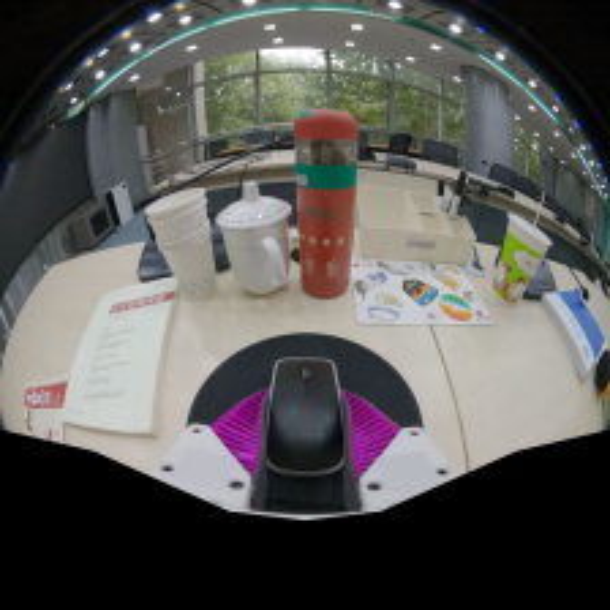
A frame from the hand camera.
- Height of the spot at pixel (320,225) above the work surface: 10.2 cm
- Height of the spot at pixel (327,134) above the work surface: 19.9 cm
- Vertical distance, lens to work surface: 20.4 cm
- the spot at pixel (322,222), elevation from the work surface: 10.5 cm
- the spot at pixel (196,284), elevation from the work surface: 2.6 cm
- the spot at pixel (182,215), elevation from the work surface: 12.8 cm
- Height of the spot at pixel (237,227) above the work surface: 10.6 cm
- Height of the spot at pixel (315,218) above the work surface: 10.9 cm
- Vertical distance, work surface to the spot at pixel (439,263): 0.0 cm
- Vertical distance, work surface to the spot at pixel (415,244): 3.4 cm
